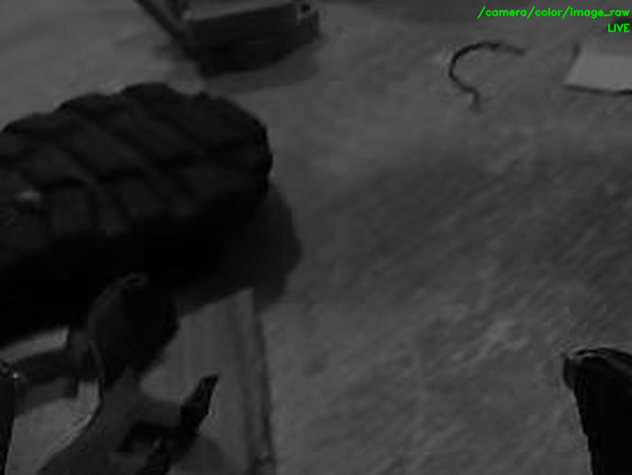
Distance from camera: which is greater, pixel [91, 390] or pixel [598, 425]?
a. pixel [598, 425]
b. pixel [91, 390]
b
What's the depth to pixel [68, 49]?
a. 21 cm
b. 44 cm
b
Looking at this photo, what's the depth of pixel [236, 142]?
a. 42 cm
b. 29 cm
b
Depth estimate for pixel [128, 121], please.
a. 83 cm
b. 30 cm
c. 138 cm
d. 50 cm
b
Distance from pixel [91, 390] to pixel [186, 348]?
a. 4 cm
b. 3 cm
b
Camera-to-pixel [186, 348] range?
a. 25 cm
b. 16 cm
a
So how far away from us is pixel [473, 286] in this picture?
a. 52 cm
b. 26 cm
b
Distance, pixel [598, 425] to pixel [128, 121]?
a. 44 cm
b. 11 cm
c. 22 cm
c
